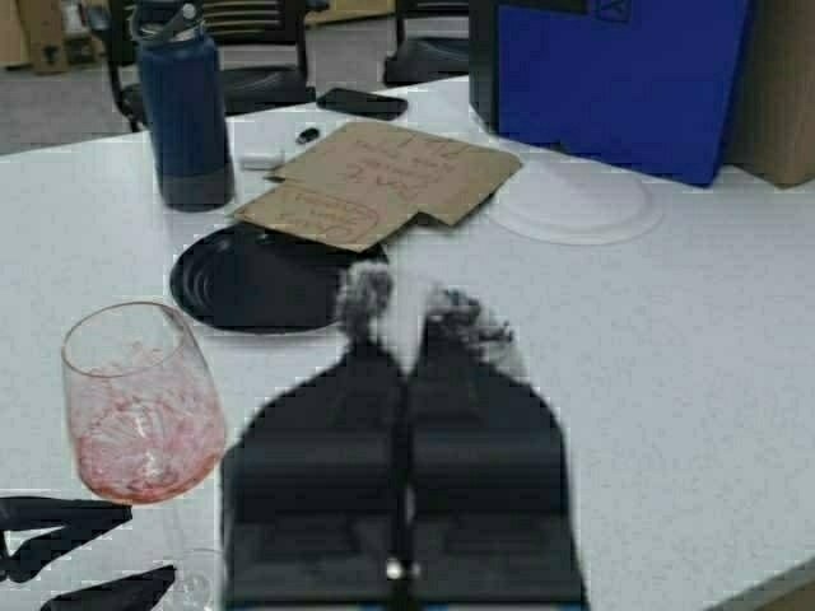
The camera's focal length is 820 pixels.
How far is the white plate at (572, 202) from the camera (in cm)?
94.2
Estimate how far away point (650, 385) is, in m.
0.70
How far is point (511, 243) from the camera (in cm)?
88.8
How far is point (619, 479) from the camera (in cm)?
61.5
